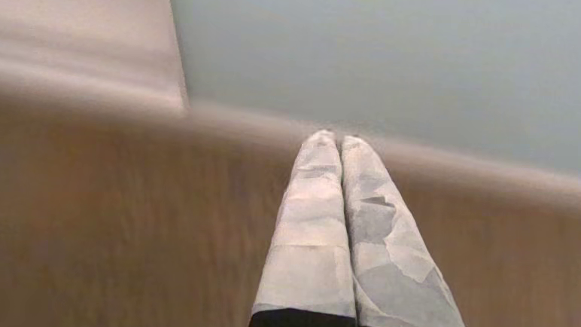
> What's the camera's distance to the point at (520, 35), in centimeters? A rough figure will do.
56 centimeters
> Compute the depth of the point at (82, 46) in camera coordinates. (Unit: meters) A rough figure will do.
0.89 meters
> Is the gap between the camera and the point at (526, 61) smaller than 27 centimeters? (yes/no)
No
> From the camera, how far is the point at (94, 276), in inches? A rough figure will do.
31 inches
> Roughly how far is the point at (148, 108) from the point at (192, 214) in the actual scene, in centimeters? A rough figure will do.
20 centimeters
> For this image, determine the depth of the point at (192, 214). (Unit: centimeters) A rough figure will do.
85 centimeters
